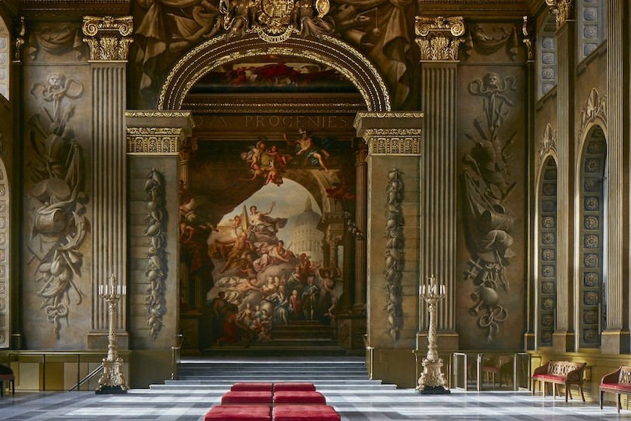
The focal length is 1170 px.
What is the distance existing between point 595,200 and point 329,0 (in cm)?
866

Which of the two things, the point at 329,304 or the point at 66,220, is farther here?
the point at 329,304

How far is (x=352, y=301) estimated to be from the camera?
4040 centimetres

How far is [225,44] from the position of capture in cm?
2943

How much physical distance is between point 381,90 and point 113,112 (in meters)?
6.74

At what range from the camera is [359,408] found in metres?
21.1

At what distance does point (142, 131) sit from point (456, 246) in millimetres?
8326

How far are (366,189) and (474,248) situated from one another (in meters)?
11.0

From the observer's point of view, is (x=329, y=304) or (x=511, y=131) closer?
(x=511, y=131)

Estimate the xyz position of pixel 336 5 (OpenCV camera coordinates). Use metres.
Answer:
(0.53, -5.21, 29.58)

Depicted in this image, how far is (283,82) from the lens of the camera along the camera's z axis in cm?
4021

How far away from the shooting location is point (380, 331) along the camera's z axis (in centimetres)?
2893

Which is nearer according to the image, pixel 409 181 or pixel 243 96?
pixel 409 181

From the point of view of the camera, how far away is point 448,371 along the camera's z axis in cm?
2836

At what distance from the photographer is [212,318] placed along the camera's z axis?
40.4m

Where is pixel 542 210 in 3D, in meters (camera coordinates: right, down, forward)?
(5.43, -0.01, 28.22)

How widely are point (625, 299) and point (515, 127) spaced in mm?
8209

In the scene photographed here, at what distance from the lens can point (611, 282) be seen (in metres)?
22.8

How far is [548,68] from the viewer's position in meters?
29.0

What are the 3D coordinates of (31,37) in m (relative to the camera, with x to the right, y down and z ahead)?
(-7.17, -4.36, 29.24)

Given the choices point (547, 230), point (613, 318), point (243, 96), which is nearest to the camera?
point (613, 318)

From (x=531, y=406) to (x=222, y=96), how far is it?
821 inches

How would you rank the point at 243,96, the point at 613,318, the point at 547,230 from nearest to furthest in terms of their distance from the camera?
the point at 613,318 < the point at 547,230 < the point at 243,96
